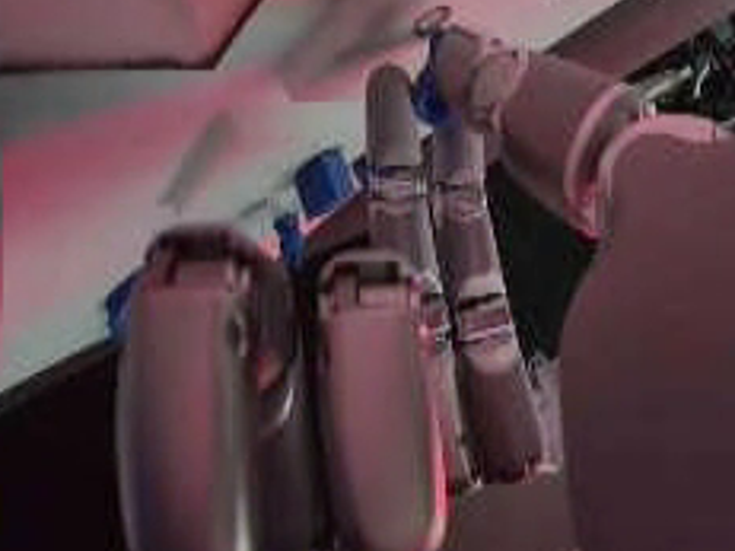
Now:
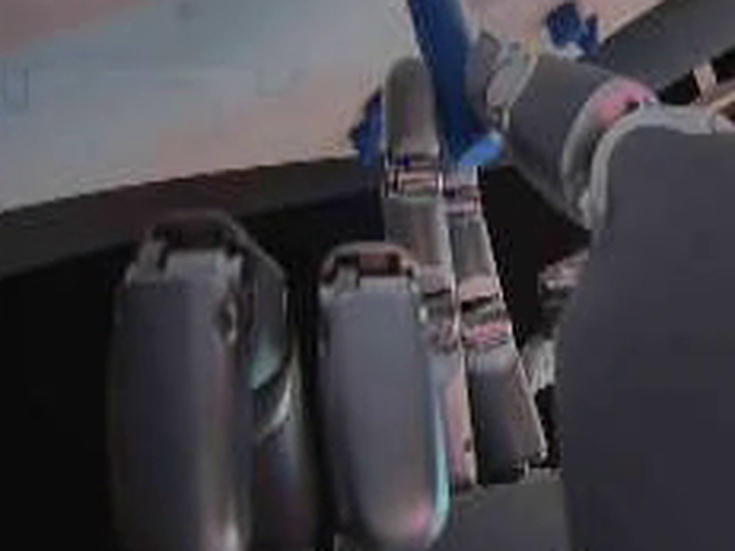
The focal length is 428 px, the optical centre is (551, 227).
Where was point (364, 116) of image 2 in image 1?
[115, 306]
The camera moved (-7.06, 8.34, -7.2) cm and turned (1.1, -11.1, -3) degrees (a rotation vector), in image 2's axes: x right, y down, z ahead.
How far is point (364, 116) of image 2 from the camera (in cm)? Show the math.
Same point in image 1: (115, 306)
Lens distortion: too large to triangulate
Estimated depth ~ 26.2 cm
